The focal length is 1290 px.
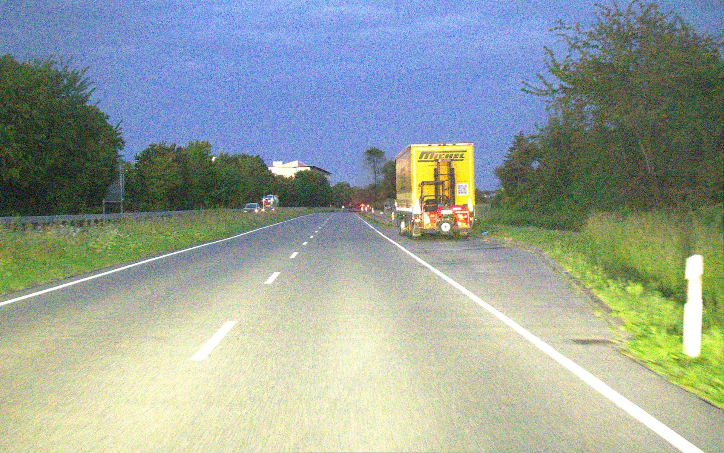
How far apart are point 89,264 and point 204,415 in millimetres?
19018

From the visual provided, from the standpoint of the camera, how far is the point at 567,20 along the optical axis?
5642cm

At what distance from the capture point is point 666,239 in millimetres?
27469

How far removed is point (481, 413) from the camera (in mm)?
9602

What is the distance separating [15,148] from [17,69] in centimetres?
575

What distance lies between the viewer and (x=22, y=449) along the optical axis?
8.07 meters

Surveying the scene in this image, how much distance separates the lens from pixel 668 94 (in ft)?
180

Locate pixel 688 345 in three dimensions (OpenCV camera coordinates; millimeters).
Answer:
(3334, 1242, 13086)

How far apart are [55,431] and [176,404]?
142 cm

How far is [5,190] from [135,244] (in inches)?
1776

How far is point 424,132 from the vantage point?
173ft

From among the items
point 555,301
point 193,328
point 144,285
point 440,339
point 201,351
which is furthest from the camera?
point 144,285

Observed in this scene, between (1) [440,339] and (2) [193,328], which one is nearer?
(1) [440,339]

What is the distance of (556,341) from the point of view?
14.3 m

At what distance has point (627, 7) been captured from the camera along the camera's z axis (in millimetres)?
56917

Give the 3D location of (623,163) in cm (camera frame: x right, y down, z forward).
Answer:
(1458, -323, 7148)

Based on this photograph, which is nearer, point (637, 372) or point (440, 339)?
point (637, 372)

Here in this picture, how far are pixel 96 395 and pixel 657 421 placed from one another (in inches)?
173

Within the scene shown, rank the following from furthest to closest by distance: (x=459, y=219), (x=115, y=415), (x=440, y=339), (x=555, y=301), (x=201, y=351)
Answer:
(x=459, y=219) > (x=555, y=301) > (x=440, y=339) > (x=201, y=351) > (x=115, y=415)

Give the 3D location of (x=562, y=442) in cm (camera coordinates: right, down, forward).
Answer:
(131, 141, 837)

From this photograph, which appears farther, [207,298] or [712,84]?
[712,84]

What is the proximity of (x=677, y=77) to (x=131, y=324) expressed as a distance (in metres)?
40.7

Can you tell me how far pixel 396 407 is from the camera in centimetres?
973
